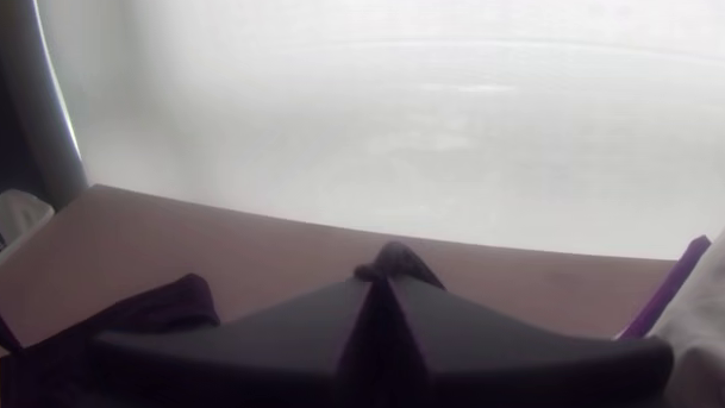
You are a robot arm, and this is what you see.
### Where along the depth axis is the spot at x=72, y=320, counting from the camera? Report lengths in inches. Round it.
16 inches or so.

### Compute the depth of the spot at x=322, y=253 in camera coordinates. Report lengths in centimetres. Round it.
Somewhere near 49 centimetres.

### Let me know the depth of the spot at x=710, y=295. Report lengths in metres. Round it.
0.16 metres or so.

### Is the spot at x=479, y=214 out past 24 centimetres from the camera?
Yep.

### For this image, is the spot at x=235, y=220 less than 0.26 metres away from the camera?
Nope.

